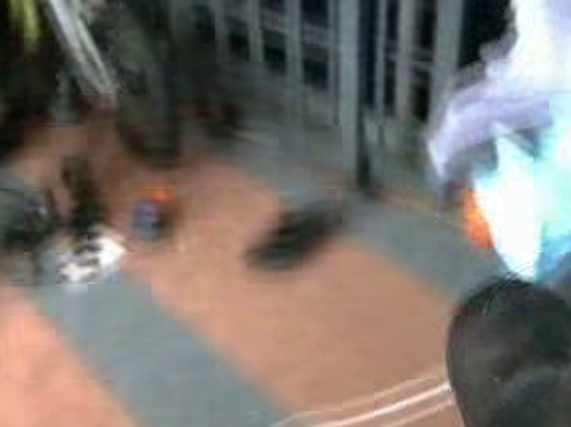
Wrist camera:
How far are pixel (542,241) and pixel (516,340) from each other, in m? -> 0.42
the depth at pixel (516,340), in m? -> 0.09
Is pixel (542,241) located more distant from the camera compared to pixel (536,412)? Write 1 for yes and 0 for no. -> 1
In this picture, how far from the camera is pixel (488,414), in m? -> 0.09
